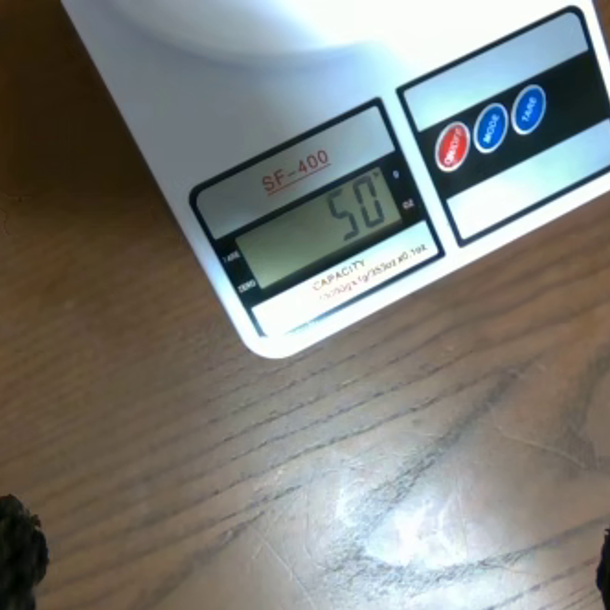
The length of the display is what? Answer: 5 cm
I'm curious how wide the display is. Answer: 2 cm
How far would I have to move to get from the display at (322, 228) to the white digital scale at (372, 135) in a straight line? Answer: 3 cm
